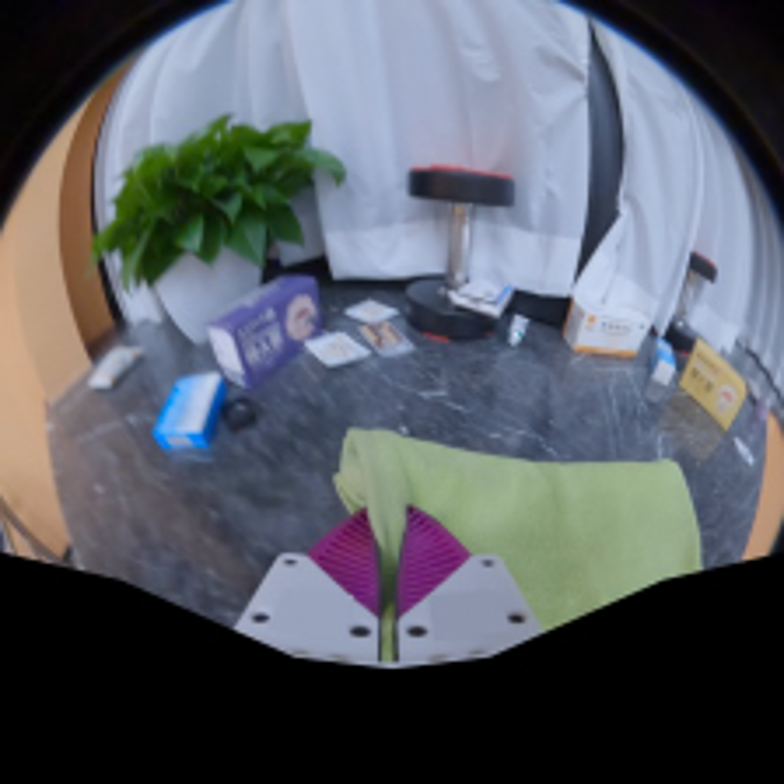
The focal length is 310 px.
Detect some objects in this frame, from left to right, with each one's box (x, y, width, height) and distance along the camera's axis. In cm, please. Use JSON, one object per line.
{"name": "potted green plant", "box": [91, 116, 255, 227], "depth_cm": 29.0}
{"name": "blue box", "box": [154, 371, 74, 81], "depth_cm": 31.0}
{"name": "purple box", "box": [206, 276, 116, 112], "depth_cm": 37.5}
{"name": "black round object", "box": [220, 399, 36, 31], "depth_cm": 33.5}
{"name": "small card", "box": [304, 332, 67, 36], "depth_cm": 44.6}
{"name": "small card", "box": [346, 301, 53, 21], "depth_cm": 54.8}
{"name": "small card", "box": [360, 322, 53, 35], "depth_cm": 47.4}
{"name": "black round object", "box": [406, 276, 91, 64], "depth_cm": 45.4}
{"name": "black adjustable stool", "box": [406, 164, 108, 176], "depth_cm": 45.0}
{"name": "black round object", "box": [410, 168, 104, 38], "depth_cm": 34.2}
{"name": "white and orange box", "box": [564, 301, 87, 56], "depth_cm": 43.2}

